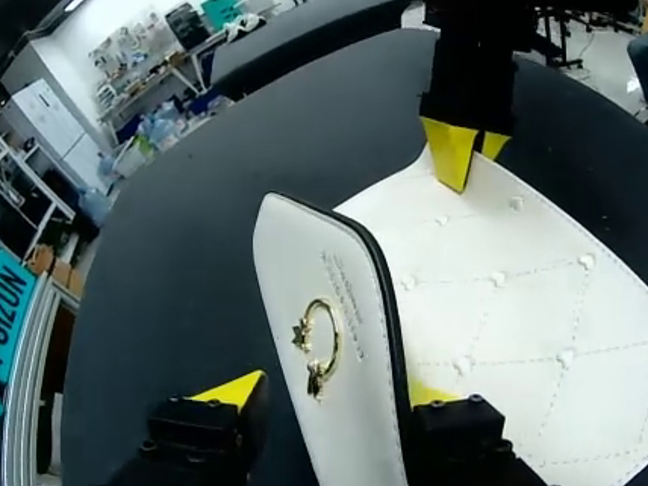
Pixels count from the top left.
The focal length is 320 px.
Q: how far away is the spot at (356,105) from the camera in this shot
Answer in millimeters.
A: 373 mm.
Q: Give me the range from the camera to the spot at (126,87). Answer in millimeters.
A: 3510 mm.
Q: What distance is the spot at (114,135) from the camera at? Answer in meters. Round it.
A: 3.54 m.
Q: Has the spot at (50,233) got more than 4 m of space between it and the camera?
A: No.
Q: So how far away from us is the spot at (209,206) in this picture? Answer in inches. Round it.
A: 14 in.
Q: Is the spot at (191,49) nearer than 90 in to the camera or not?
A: No.
